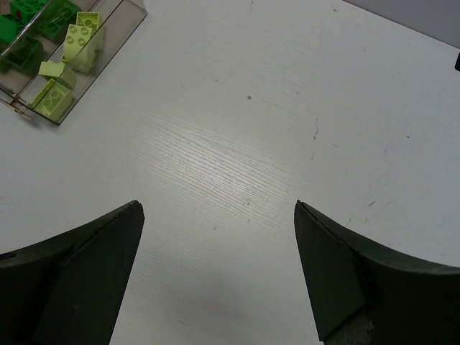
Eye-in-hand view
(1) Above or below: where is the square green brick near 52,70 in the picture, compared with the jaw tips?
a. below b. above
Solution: b. above
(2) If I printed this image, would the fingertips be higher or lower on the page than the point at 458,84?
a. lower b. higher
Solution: a. lower
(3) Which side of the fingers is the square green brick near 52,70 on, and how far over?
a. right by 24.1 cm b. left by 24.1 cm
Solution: b. left by 24.1 cm
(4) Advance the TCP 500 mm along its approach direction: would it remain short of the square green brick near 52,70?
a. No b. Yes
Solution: a. No
